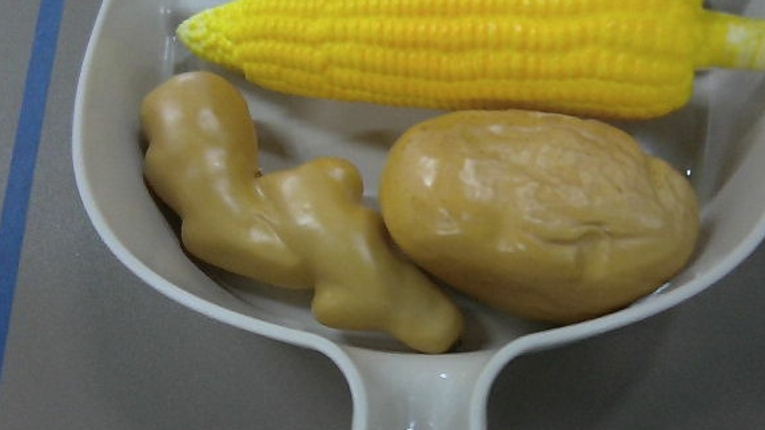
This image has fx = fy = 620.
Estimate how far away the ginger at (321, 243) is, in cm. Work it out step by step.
True size ≈ 12.7 cm
Edges: (141, 122), (459, 335)
Size in pixels = √((459 − 141)² + (335 − 122)²) = 383 px
Depth = focal length × true size / size in pixels = 620 × 12.7 / 383 = 20.6 cm
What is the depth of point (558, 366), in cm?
20.9
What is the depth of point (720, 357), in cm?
20.8
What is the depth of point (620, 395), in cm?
20.6
